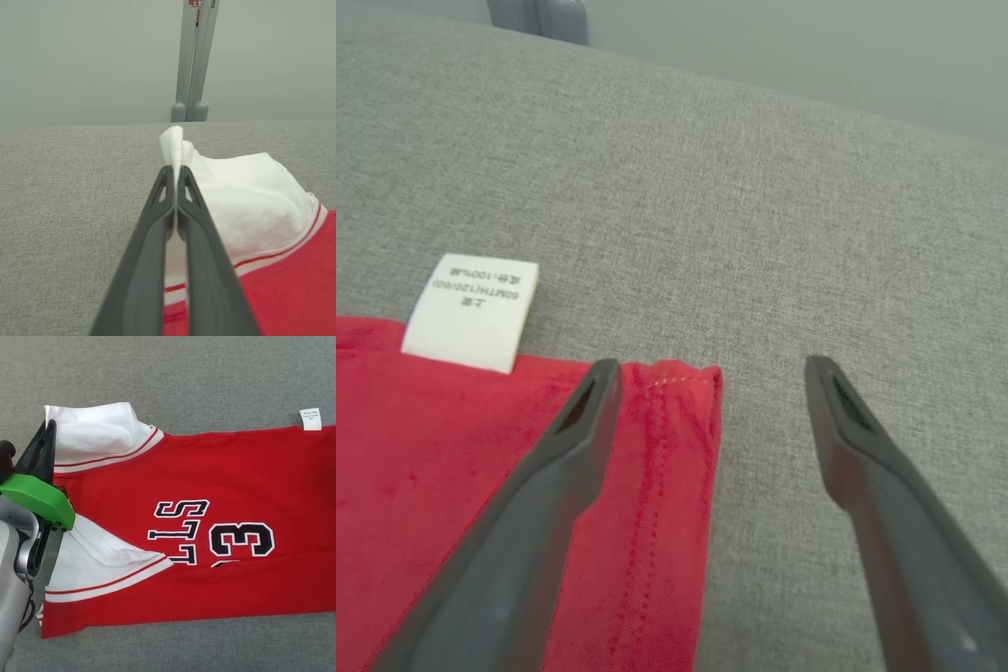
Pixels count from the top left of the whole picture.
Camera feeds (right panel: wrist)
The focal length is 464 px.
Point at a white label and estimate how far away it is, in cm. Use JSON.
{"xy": [471, 314], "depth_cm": 12.2}
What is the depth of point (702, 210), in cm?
17.2
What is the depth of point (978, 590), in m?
0.06
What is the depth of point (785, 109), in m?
0.21
